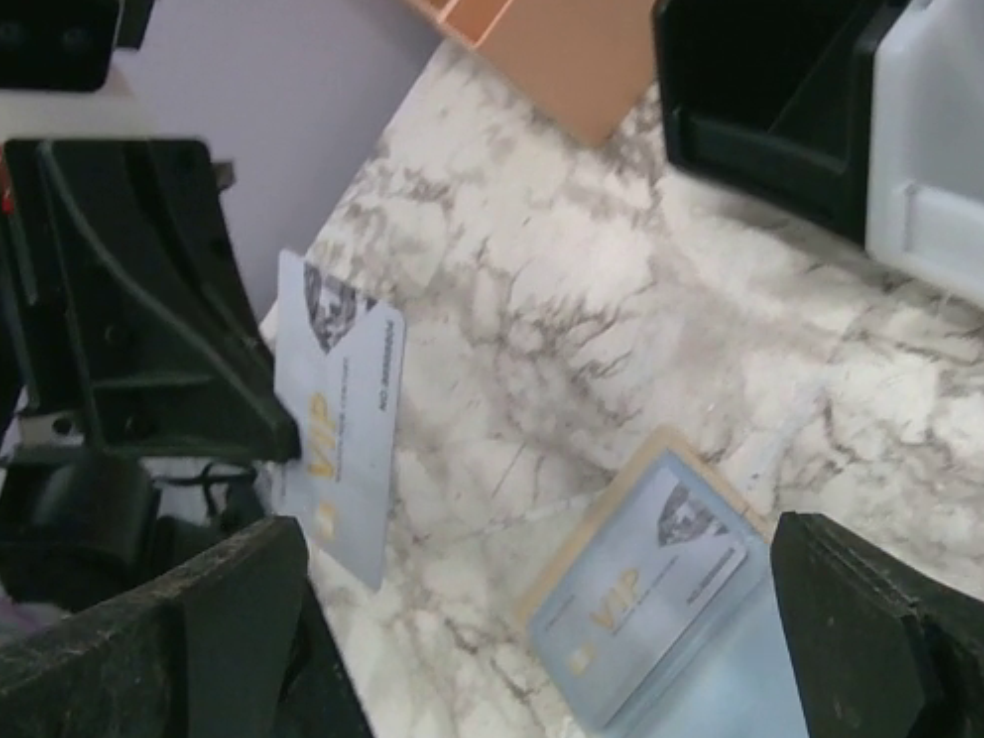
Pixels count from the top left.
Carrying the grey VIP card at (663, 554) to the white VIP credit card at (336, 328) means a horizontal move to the left in the frame.
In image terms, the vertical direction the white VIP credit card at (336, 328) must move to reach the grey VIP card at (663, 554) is down.
